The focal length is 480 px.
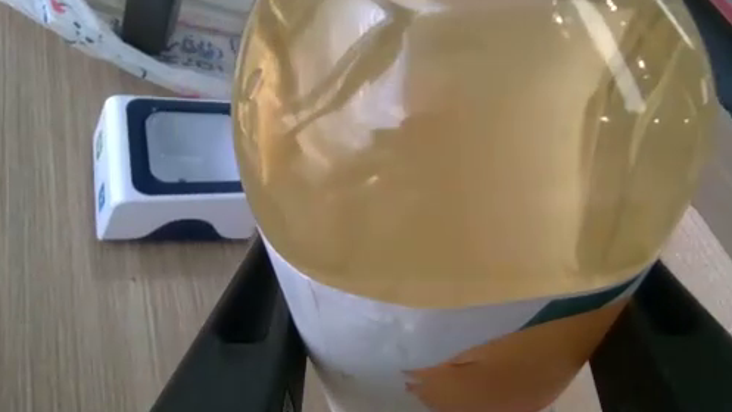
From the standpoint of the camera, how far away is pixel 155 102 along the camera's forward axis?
1.195 feet

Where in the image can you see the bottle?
(467, 177)

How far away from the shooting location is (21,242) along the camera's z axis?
325mm

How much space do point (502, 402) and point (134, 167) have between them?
1.015ft

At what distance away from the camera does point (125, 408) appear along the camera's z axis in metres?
0.301

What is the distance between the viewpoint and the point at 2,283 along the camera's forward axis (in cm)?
30.7

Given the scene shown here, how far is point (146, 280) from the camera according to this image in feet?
1.154

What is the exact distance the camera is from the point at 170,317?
0.345m

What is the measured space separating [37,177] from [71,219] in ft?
0.133

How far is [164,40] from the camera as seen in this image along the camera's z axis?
45.3 centimetres

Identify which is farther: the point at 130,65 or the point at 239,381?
the point at 130,65

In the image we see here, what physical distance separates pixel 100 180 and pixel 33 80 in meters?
0.119

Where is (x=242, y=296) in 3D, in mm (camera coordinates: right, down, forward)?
(-22, 17, 89)

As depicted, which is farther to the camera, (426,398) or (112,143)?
(112,143)

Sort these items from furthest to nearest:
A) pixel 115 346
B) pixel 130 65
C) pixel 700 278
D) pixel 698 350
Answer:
pixel 130 65, pixel 115 346, pixel 700 278, pixel 698 350

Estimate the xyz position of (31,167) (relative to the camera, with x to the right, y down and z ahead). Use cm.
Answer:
(-23.7, -2.8, 35.6)

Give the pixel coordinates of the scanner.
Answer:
(174, 169)

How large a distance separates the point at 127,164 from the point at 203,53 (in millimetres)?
211

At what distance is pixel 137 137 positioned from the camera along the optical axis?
34.4cm
